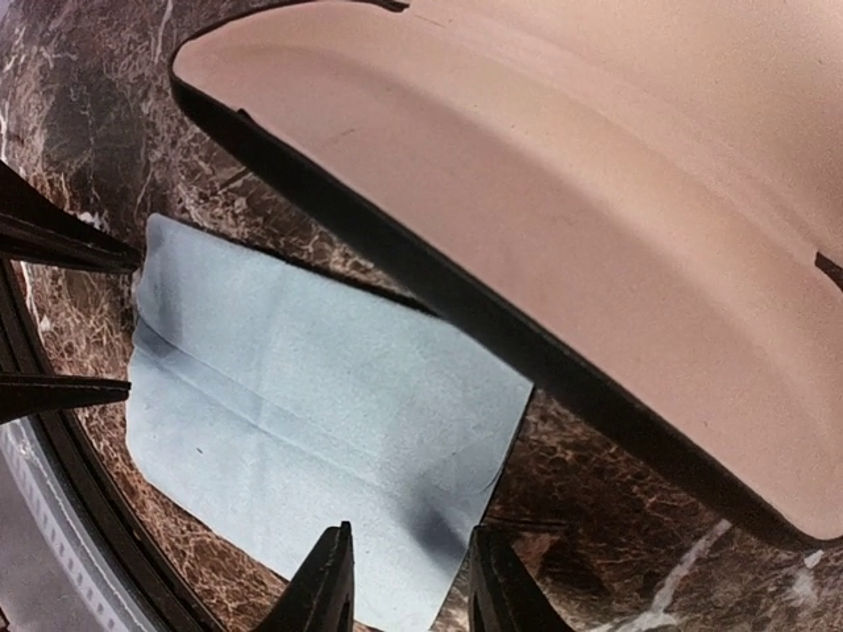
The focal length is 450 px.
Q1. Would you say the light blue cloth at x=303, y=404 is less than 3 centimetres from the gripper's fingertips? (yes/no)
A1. no

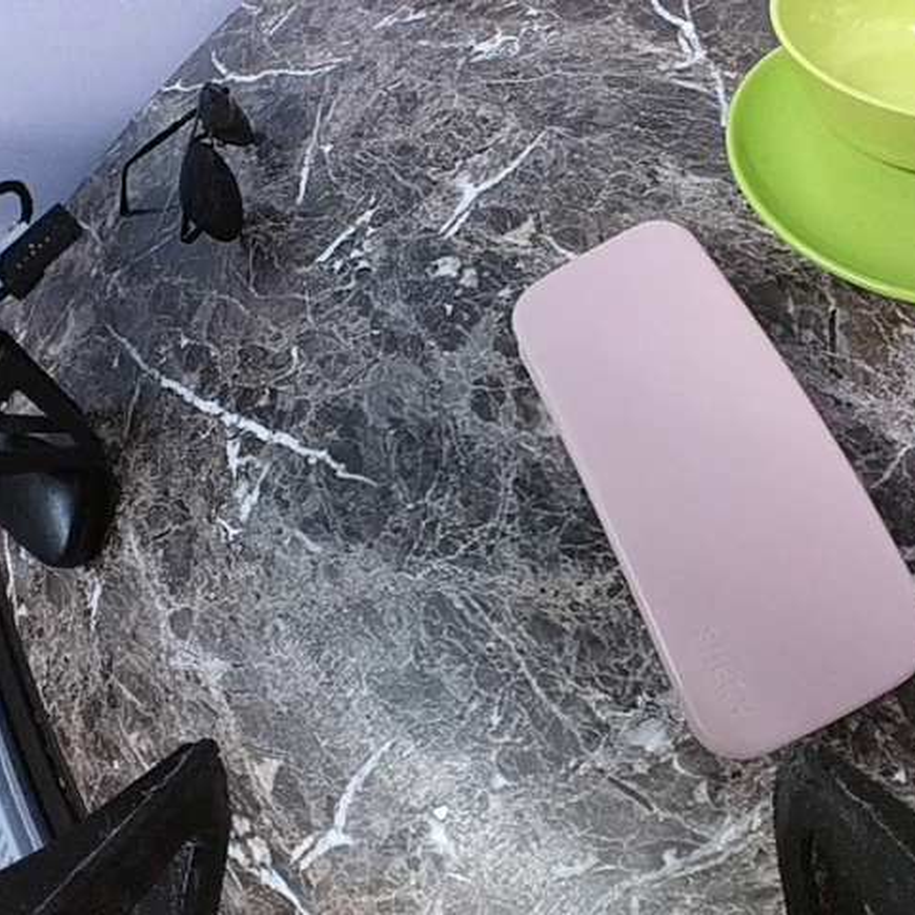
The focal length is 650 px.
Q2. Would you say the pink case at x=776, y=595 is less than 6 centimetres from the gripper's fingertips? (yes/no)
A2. no

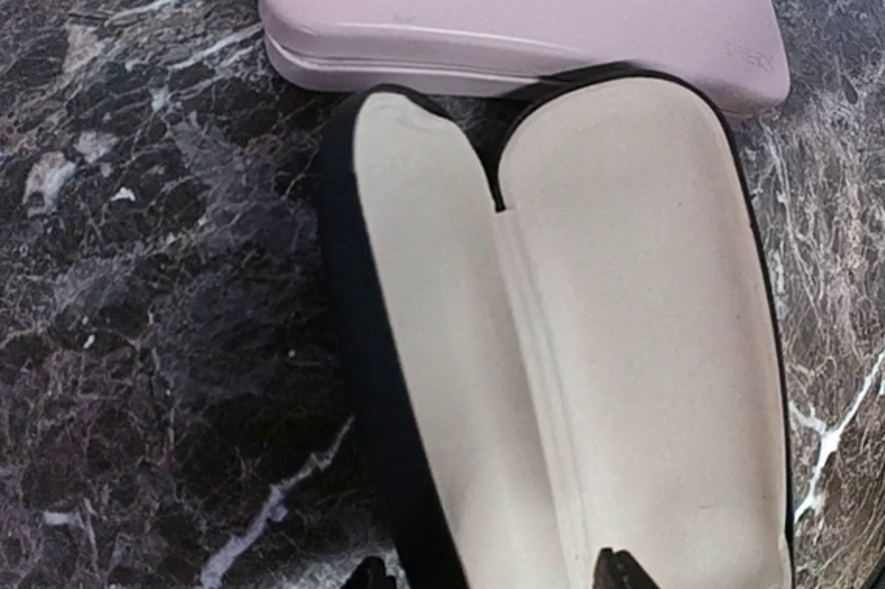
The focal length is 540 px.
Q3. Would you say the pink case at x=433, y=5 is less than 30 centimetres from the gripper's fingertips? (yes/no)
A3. yes

